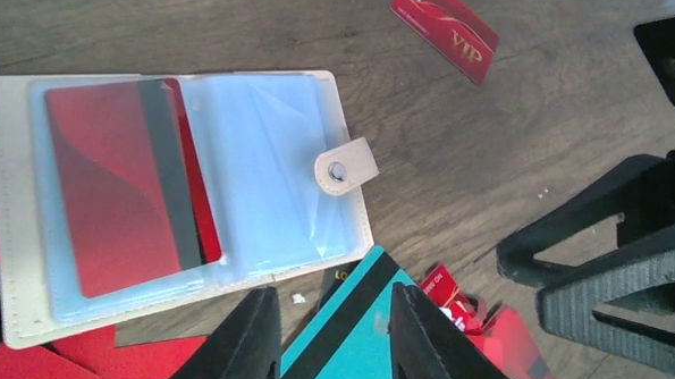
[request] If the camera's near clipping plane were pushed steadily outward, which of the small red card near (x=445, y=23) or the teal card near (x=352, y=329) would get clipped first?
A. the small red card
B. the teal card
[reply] B
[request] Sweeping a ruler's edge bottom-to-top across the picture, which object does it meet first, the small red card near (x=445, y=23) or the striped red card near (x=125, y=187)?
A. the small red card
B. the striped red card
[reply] B
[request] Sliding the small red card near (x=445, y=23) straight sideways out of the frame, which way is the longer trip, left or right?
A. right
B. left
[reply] B
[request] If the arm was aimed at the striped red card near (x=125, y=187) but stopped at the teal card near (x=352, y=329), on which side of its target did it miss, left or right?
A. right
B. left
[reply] A
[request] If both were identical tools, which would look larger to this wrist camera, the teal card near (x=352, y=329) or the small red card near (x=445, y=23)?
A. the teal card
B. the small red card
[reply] A
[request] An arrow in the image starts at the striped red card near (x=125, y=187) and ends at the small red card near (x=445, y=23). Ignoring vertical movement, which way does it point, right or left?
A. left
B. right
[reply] B
